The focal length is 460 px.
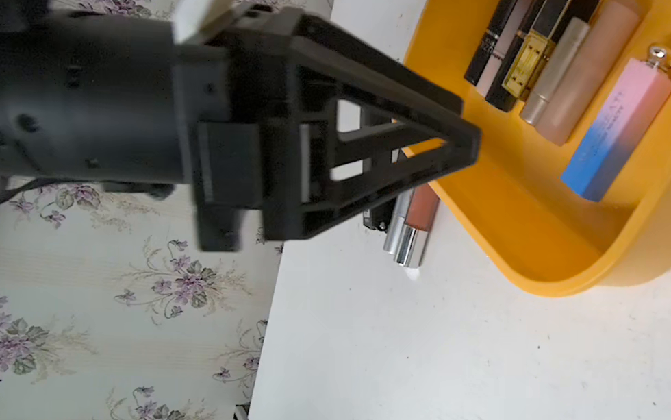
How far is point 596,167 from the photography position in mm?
217

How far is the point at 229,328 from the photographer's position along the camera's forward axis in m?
0.833

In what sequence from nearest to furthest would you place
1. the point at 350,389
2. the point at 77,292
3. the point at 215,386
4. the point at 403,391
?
1. the point at 403,391
2. the point at 350,389
3. the point at 77,292
4. the point at 215,386

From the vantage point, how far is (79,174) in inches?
7.59

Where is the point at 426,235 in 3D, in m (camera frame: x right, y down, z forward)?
(0.081, 0.021, 0.393)

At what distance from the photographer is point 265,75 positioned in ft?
0.527

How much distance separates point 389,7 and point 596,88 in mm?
386

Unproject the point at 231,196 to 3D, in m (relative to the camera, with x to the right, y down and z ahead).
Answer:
(-0.031, -0.004, 0.166)

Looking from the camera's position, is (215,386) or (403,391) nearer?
(403,391)

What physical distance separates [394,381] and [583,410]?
0.653 feet

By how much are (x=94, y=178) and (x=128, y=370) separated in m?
0.674

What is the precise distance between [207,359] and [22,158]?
2.247 ft

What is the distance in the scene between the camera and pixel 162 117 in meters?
0.176

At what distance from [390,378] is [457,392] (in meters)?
0.095

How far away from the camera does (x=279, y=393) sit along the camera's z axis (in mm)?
657

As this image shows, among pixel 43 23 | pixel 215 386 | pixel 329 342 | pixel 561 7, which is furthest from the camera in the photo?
pixel 215 386

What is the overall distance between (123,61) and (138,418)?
2.418 feet

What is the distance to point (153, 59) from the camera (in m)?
0.175

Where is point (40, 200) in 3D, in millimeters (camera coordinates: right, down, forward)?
(-376, -11, 754)

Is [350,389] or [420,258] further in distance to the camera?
[350,389]

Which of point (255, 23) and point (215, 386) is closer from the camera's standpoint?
point (255, 23)

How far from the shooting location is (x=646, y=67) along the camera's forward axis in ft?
0.648

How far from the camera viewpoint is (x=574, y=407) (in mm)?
222
